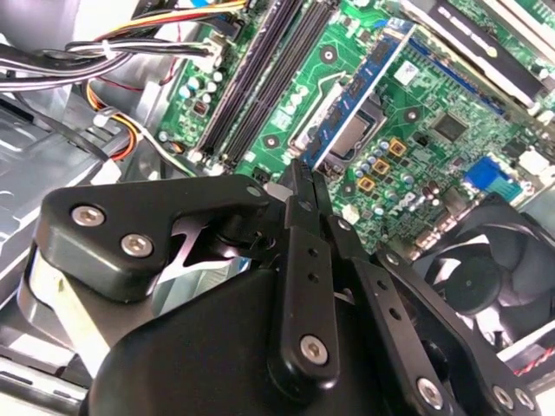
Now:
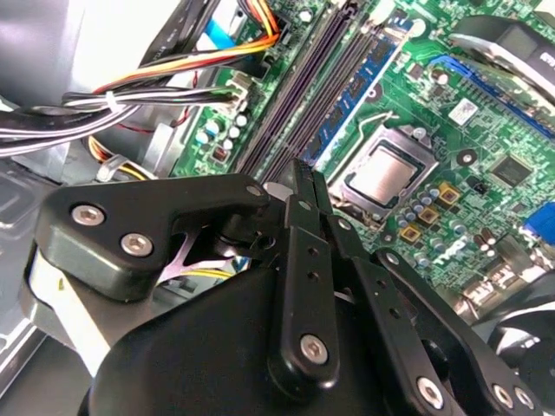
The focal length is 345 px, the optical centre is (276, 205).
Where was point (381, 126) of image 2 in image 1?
[336, 84]
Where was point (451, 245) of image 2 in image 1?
[403, 197]
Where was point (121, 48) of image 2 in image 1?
[116, 14]
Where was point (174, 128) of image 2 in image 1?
[162, 86]
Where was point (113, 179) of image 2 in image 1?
[107, 125]
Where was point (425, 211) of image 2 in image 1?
[377, 162]
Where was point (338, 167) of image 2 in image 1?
[302, 121]
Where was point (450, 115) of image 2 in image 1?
[395, 76]
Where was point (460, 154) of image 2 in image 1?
[405, 112]
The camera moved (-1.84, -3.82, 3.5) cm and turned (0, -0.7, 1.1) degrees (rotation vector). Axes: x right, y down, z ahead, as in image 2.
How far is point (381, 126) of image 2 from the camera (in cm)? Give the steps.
In image 1: (336, 84)
Lens distortion: small
Corrected for the turn = (336, 84) rotated by (0, 0.7, -1.1) degrees = (338, 83)
Parallax in x = 338 - 381 = -43 px
Pixels from centre = 338 - 276 = 62 px
Depth = (focal length × move right - pixels from centre × move ahead) / parallax = (345 × (-1.84) - 62 × 3.5) / (-43) = (-634.8 - 217) / (-43) = -851.8 / (-43) = 19.8 cm
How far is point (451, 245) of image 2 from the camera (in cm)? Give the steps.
In image 1: (403, 197)
Lens distortion: small
Corrected for the turn = (403, 197) rotated by (0, 0.7, -1.1) degrees = (408, 194)
Parallax in y = 194 - 245 = -51 px
Pixels from centre = 194 - 205 = -11 px
Depth = (focal length × move down - pixels from centre × move ahead) / parallax = (345 × (-3.82) - (-11) × 3.5) / (-51) = (-1317.9 - (-38.5)) / (-51) = -1279.4 / (-51) = 25.1 cm
